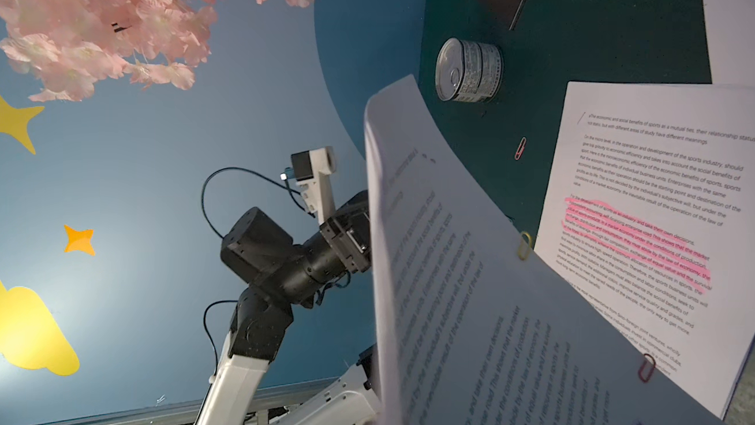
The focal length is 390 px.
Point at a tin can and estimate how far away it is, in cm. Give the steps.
Location: (471, 63)
Edge pixels: (436, 68), (501, 72)
Size in the image = sqrt((501 - 436)^2 + (72 - 68)^2) = 65 px
Physical size: about 9.0 cm
Depth = focal length * physical size / size in the image = 390 * 9.0 / 65 = 54.0 cm
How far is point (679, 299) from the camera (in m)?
0.31
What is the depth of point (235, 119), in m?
0.75
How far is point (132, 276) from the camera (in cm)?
76.8
